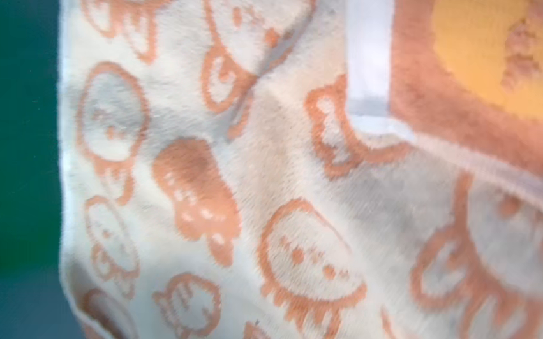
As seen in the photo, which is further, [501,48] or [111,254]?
[111,254]

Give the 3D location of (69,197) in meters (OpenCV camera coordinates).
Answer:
(-0.107, 0.015, 0.259)

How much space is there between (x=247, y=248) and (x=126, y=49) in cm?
8.9

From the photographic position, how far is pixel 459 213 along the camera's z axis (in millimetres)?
126

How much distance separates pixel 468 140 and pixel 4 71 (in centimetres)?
25.1

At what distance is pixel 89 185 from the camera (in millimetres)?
237

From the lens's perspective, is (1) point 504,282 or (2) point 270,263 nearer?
(1) point 504,282

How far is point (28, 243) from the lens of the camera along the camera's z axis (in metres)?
0.335

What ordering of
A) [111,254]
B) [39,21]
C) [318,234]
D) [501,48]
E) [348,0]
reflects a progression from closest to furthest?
1. [501,48]
2. [348,0]
3. [318,234]
4. [39,21]
5. [111,254]

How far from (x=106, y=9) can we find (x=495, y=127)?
15.2cm

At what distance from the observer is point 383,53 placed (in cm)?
12.1

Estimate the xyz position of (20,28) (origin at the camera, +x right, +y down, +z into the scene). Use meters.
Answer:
(-0.119, -0.064, 0.240)

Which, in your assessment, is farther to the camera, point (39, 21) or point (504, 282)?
point (39, 21)

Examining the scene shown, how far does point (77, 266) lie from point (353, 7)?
0.769ft

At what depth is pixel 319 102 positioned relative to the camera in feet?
0.463

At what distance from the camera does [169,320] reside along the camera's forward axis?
0.809 ft

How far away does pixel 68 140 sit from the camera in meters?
0.234

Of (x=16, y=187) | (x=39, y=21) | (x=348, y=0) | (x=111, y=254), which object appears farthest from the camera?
(x=16, y=187)

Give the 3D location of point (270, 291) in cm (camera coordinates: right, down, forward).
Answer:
(0.1, 5.0, 18.7)

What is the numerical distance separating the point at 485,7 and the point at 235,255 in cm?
13.4

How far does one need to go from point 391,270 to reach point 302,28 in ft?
0.262

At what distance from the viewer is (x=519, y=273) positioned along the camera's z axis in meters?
0.120

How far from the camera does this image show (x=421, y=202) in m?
0.132
